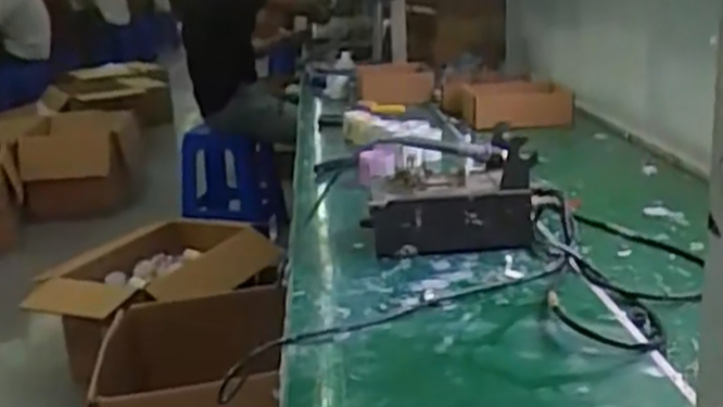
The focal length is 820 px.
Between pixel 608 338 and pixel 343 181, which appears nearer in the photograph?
pixel 608 338

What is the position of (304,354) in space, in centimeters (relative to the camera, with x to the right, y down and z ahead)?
(-4.8, 12.8, 71.0)

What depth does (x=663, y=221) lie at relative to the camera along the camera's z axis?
3.477 feet

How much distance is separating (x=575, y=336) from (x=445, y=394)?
6.01 inches

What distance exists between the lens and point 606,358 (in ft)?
2.223

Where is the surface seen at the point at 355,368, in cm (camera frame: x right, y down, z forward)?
(-0.5, 13.6, 68.7)

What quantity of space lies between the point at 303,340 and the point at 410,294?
135 millimetres

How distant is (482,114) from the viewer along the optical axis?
1721mm

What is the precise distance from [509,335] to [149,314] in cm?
135.0

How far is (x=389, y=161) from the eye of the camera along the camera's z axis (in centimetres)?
123.0

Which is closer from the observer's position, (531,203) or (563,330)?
(563,330)

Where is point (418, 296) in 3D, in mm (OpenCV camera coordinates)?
(57, 93, 820)

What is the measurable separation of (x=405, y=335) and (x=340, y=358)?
0.234 ft

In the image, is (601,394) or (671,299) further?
(671,299)

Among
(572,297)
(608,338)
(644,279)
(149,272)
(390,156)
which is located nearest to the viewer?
(608,338)

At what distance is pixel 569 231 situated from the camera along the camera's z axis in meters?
0.933

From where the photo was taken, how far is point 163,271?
266.3cm

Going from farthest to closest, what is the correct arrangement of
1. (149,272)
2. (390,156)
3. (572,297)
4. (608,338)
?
(149,272) → (390,156) → (572,297) → (608,338)

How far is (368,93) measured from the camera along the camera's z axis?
211.8cm

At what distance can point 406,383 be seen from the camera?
2.132 feet

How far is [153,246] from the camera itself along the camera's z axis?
274.9cm

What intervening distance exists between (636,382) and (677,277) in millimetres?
296

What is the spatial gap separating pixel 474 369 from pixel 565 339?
0.340 ft
